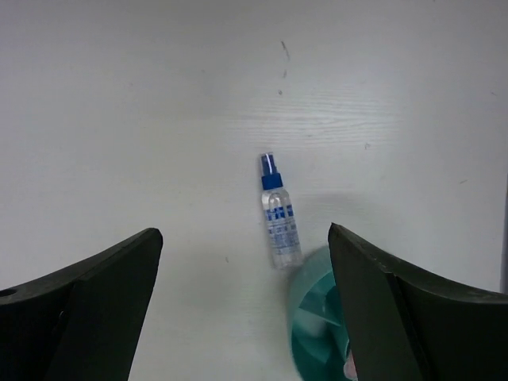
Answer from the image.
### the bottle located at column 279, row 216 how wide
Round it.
About 3 centimetres across.

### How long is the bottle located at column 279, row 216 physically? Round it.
I make the bottle located at column 279, row 216 about 14 centimetres.

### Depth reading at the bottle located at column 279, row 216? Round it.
I'd say 37 centimetres.

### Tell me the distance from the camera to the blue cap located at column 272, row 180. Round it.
Somewhere near 36 centimetres.

